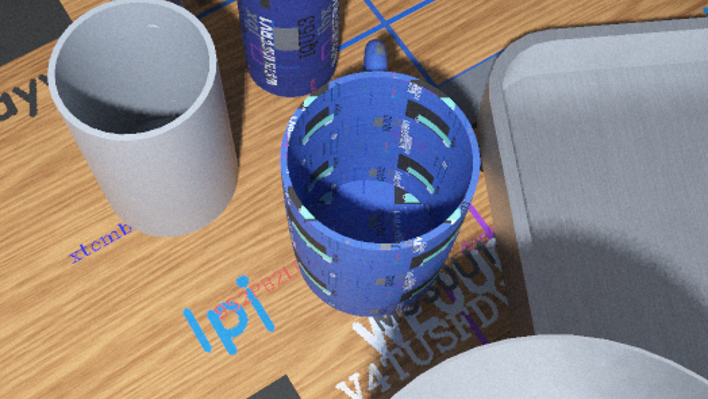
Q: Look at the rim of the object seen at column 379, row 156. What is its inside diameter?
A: Approximately 3.1 inches
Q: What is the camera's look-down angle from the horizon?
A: Approximately 66 deg
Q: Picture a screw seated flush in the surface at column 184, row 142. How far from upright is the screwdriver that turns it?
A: Approximately 90 deg
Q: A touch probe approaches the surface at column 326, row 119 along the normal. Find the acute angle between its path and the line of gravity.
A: Approximately 89 deg
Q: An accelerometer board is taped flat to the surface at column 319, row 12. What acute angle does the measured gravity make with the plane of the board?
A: Approximately 0 deg
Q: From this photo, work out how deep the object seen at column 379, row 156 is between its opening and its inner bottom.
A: Approximately 4.0 inches
